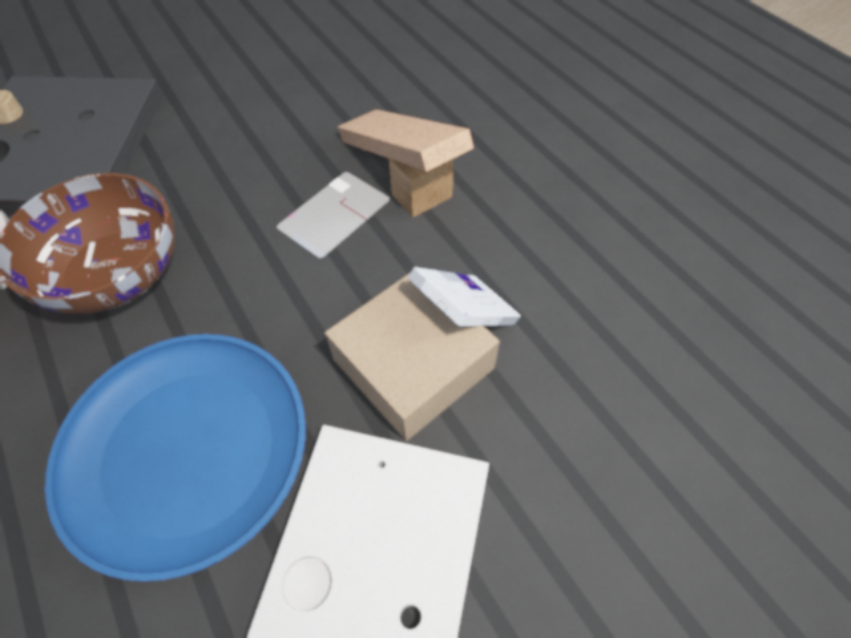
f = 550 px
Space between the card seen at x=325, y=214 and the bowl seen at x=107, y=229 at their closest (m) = 0.080 m
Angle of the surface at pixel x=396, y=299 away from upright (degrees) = 90°
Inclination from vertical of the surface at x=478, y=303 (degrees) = 44°
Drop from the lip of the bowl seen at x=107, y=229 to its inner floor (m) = 0.043 m
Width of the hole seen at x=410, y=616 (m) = 0.013 m
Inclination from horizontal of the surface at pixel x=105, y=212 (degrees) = 53°
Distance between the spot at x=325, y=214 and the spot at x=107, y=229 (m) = 0.178 m
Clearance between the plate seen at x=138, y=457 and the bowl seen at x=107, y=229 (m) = 0.039 m
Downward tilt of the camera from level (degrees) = 58°
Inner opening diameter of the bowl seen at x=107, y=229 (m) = 0.116 m
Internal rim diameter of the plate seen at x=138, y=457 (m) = 0.152 m
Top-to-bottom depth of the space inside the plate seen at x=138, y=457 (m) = 0.015 m
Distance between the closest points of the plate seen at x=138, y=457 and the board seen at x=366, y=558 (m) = 0.005 m
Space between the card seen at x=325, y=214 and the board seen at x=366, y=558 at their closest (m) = 0.151 m
